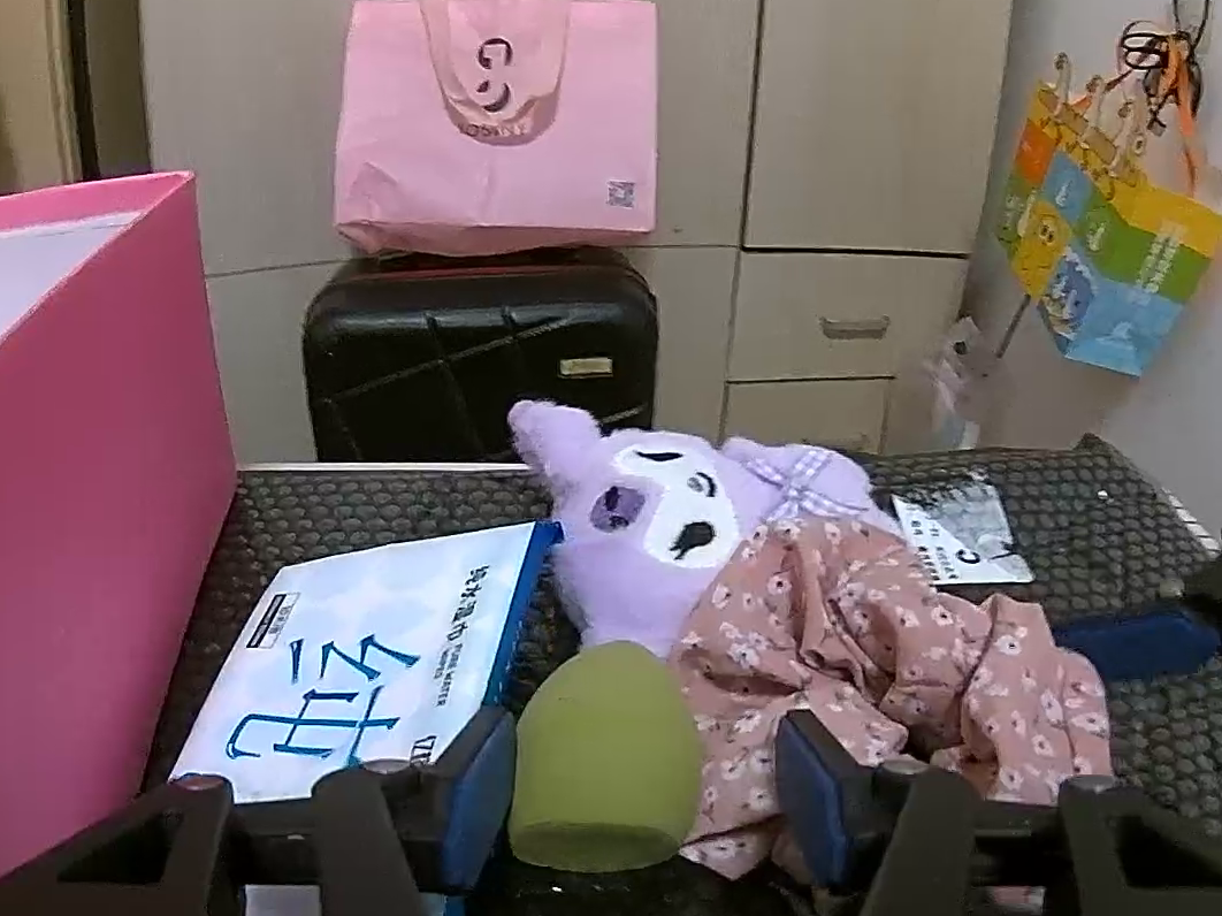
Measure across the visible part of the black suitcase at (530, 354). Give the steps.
True span ~ 34.4 cm
Edges: (304, 363), (656, 350)
Apparent span = sqrt((656 - 304)**2 + (363 - 350)**2) = 352 px
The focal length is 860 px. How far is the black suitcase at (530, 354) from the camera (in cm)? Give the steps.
Distance from the camera = focal length * true span / apparent span = 860 * 34.4 / 352 = 84.0 cm
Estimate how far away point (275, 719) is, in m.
0.174
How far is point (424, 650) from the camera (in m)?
0.184
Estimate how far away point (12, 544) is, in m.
0.123
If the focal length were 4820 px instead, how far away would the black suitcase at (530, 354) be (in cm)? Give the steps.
Distance from the camera = focal length * true span / apparent span = 4820 * 34.4 / 352 = 471.0 cm
